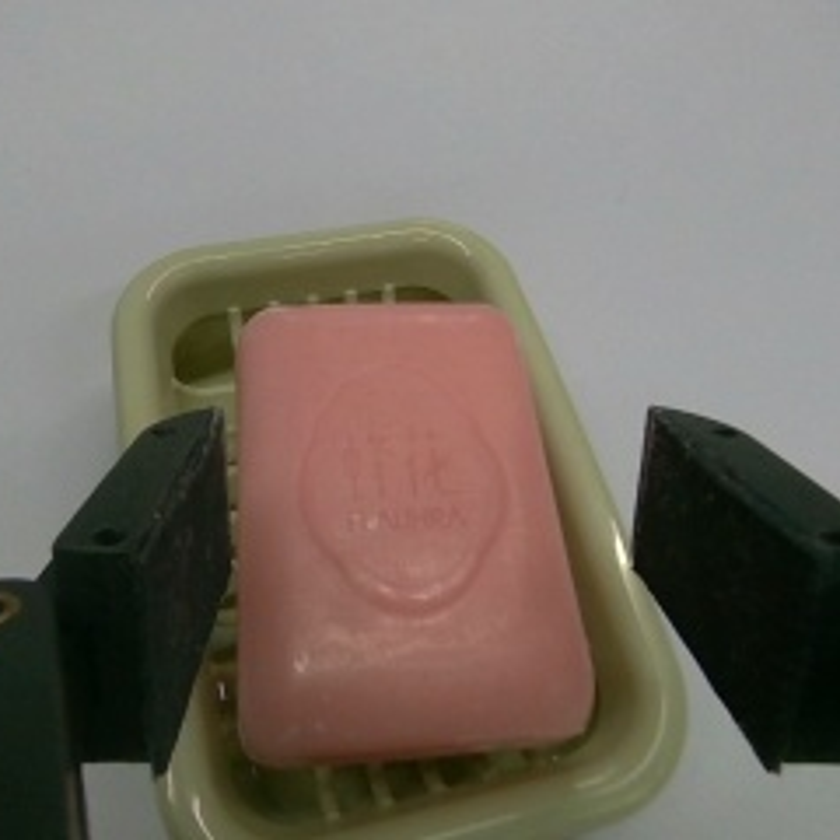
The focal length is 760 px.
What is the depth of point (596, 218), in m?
0.215
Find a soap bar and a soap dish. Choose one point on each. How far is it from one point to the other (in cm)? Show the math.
Soap bar: pixel (411, 635), depth ≈ 10.9 cm
Soap dish: pixel (547, 792), depth ≈ 11.3 cm
Difference in the image plane ≈ 3.2 cm
Depth difference = 11.3 - 10.9 = 0.4 cm
Total distance = √(difference in the image plane² + depth difference²) = √(3.2² + 0.4²) = 3.2 cm
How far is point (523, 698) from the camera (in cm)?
10.9
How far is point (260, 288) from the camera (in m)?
0.164
